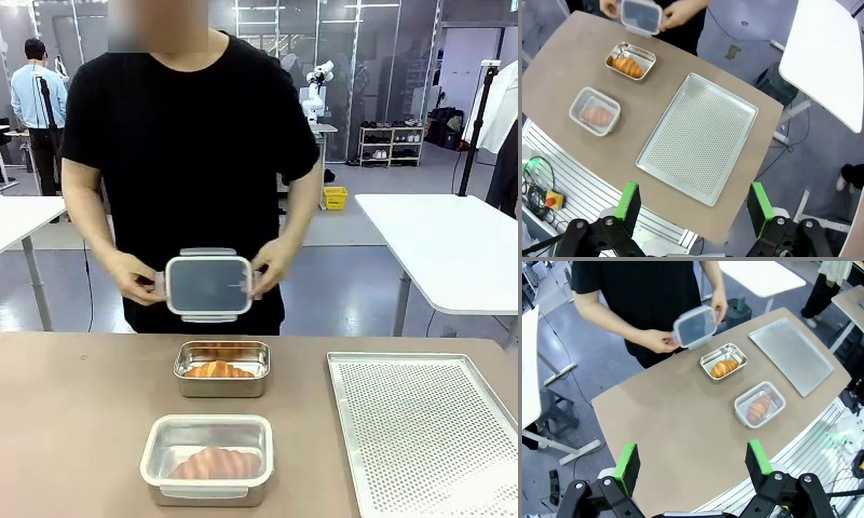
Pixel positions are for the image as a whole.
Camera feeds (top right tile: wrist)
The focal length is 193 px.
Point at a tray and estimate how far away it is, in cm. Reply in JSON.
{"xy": [698, 136], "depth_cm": 68.8}
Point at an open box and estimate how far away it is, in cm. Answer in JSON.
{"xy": [630, 60], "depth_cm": 68.6}
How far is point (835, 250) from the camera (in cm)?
118.0
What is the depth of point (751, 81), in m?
1.789
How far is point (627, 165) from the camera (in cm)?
64.7
